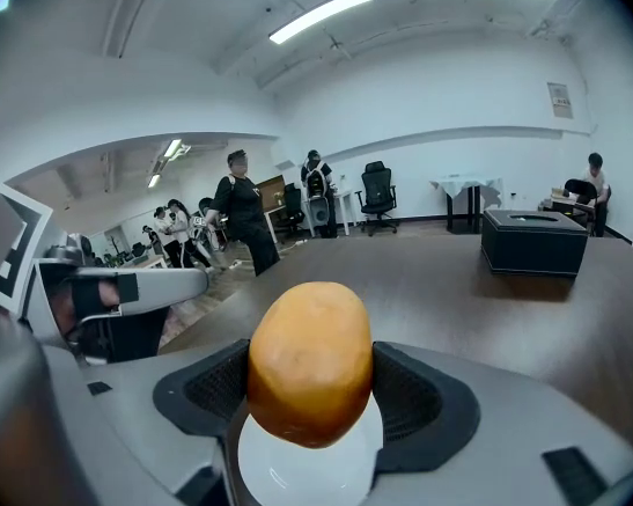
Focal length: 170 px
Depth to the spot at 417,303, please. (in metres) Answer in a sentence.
In this image, the depth of the spot at 417,303 is roughly 0.271 m.
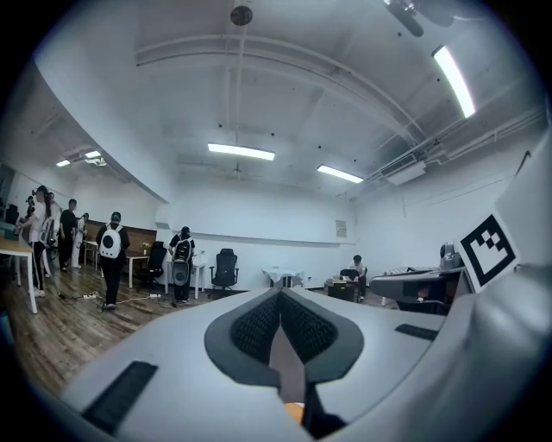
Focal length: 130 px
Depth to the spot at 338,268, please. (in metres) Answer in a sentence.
In this image, the depth of the spot at 338,268 is roughly 3.958 m.
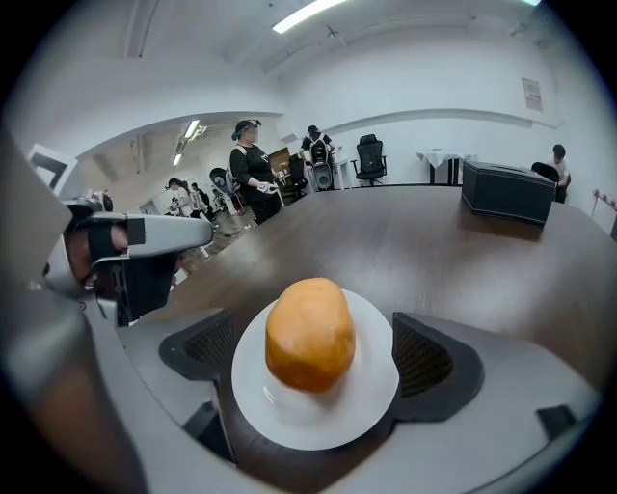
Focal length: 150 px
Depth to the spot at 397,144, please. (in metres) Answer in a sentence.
In this image, the depth of the spot at 397,144 is roughly 2.310 m.
